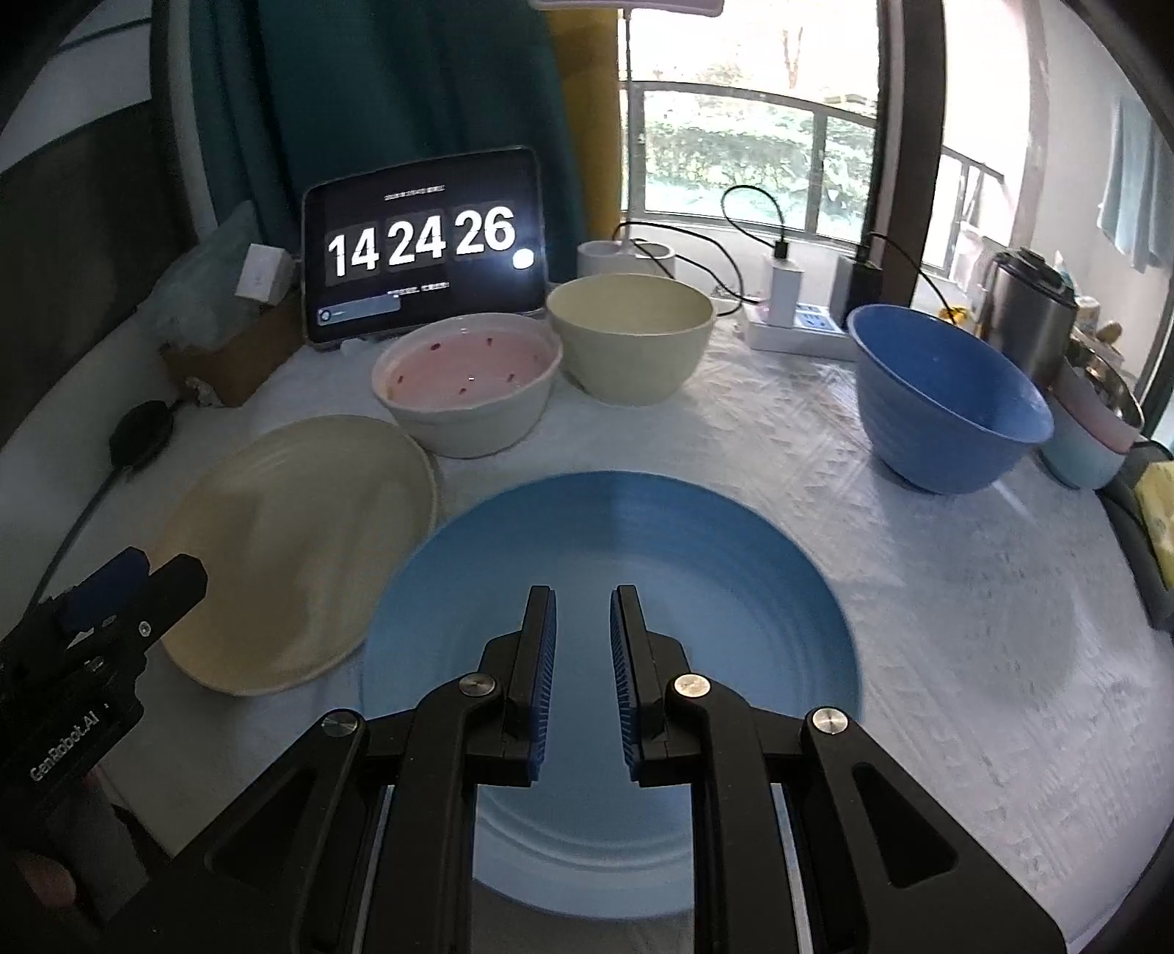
Measured from the camera, what are the coordinates of the clock along x forward, y right, z down? Please use m.
[0.373, -0.165, -0.224]
